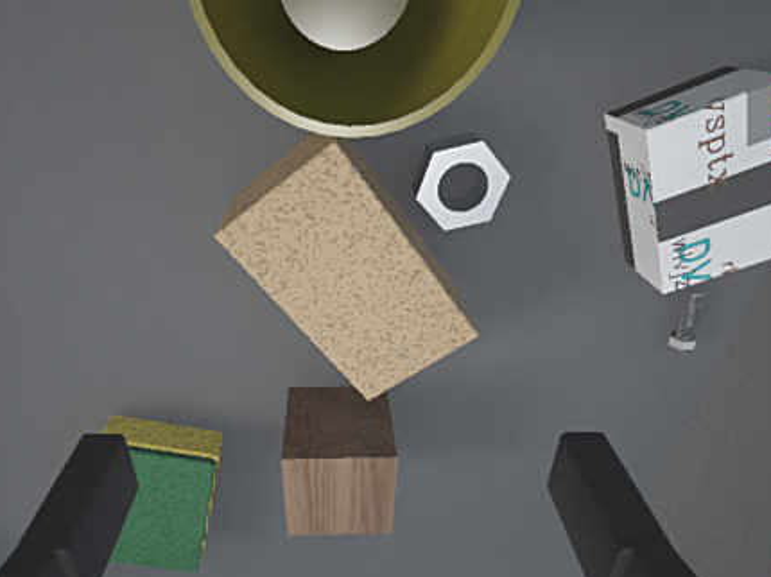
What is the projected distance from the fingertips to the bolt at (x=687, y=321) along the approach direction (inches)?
That'd be 6.4 inches.
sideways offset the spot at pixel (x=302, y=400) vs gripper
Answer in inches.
Close to 0.9 inches to the left.
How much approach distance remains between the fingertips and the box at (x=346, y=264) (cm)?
It's 11.3 centimeters.
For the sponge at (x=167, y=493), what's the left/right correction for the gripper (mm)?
Best guess: 110 millimeters to the left.
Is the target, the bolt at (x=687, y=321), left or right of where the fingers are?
My answer: right.
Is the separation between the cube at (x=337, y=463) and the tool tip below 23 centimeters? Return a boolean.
true
